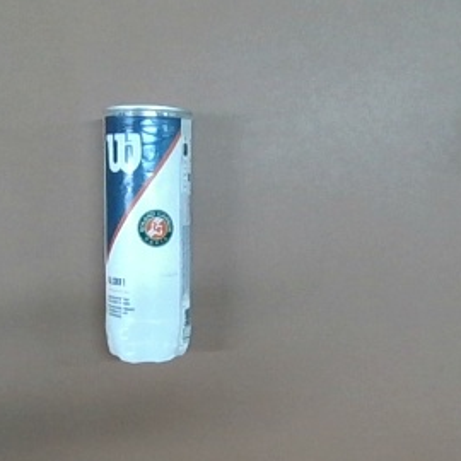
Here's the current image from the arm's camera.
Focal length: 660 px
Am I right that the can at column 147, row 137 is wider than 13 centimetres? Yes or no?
no
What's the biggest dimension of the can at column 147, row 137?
That's around 21.0 centimetres.
